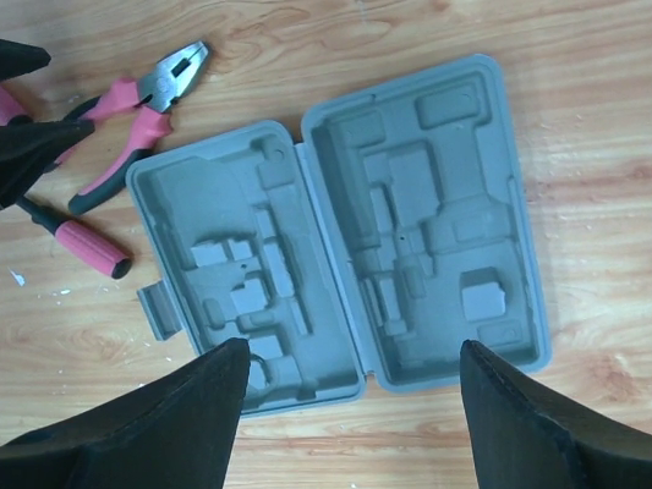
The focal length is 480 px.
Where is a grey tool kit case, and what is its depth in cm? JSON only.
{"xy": [365, 247], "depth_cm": 32.2}
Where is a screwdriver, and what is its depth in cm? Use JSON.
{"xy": [74, 235], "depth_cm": 34.9}
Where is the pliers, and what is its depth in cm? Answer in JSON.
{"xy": [174, 78], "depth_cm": 30.4}
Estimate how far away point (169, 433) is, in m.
0.093
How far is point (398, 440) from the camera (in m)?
0.385
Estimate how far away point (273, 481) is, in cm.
41.9
